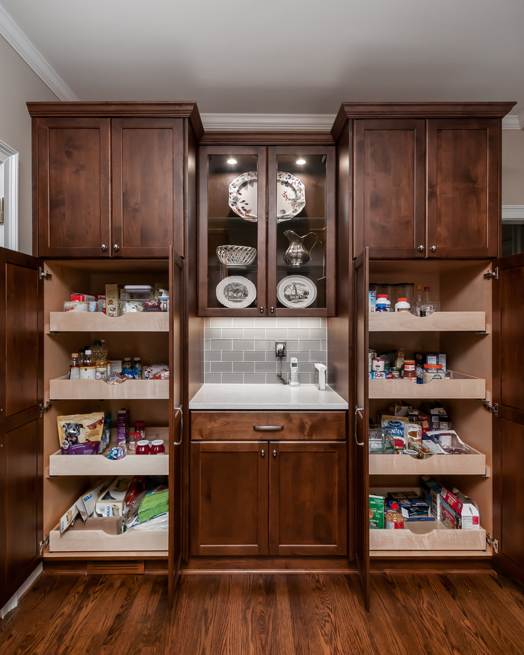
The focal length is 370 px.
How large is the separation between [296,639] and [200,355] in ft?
5.12

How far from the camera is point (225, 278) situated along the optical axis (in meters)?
2.36

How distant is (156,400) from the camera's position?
8.06 ft

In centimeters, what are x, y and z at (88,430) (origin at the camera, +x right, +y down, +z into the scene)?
(-98, 58, 208)

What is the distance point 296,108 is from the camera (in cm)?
235

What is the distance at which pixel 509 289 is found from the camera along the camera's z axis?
6.33ft

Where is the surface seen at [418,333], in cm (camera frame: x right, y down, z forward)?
(107, 4, 251)

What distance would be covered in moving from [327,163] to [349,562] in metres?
2.35

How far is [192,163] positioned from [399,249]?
128cm

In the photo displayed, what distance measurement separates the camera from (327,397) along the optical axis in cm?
221

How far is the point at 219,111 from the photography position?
240cm

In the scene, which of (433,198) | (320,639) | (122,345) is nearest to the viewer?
(320,639)

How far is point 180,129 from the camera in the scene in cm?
198

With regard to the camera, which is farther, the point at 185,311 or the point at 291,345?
the point at 291,345

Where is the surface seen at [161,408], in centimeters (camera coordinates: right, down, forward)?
(-68, 54, 247)

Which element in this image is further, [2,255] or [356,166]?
[356,166]

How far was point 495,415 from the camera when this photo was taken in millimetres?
2023

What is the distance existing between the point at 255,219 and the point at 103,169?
901 millimetres

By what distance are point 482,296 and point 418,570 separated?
1.57 metres

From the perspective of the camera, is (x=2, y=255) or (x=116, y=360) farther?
(x=116, y=360)

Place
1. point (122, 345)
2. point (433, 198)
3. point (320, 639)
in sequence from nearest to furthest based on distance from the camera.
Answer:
point (320, 639) → point (433, 198) → point (122, 345)

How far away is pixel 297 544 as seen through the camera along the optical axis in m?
2.02

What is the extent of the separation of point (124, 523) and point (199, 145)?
229 centimetres
